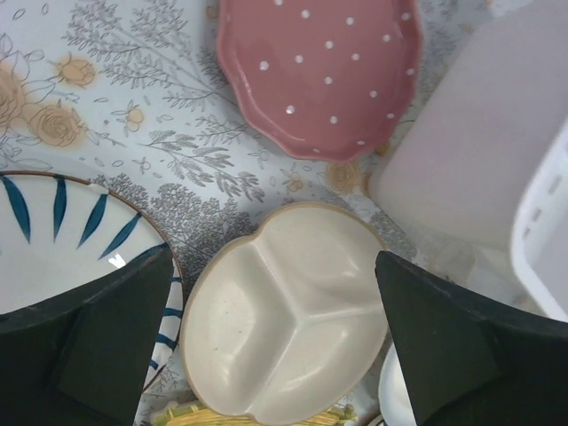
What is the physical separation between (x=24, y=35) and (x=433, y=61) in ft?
1.168

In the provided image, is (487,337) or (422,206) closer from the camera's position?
(487,337)

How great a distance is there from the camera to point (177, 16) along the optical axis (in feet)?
0.829

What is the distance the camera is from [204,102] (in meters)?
0.273

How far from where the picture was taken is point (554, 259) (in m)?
0.456

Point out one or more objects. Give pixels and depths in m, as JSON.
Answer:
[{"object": "cream plate", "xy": [284, 311], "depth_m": 0.306}]

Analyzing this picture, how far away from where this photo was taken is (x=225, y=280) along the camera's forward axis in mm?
280

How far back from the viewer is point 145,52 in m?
0.249

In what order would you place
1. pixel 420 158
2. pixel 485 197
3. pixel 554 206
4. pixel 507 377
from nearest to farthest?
pixel 507 377 < pixel 485 197 < pixel 420 158 < pixel 554 206

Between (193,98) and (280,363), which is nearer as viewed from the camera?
(193,98)

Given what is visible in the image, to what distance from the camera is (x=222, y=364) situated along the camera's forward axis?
0.977 ft

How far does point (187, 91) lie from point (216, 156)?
2.13 inches

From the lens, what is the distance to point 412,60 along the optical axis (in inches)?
12.77

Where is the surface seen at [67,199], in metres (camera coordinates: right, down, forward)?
(-0.144, -0.012, 0.237)

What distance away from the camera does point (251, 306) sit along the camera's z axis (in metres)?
0.307

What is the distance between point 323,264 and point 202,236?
11.7 centimetres

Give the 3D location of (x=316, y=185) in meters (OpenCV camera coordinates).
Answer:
(0.037, -0.030, 0.332)

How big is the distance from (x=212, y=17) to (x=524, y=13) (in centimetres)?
24.8
